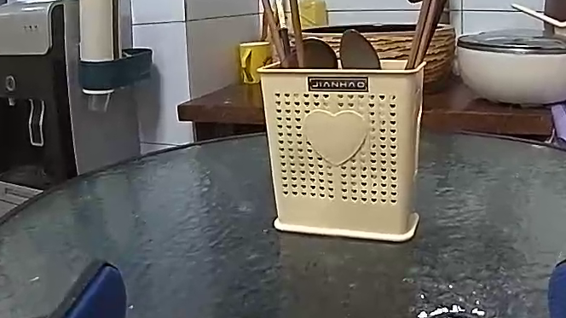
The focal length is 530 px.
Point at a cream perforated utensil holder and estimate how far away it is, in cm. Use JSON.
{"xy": [346, 148], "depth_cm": 45.9}
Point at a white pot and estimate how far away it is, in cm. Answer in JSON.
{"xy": [515, 66], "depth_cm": 94.6}
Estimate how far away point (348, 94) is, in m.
0.447
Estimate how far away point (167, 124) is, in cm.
124.5
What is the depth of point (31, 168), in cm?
108.6
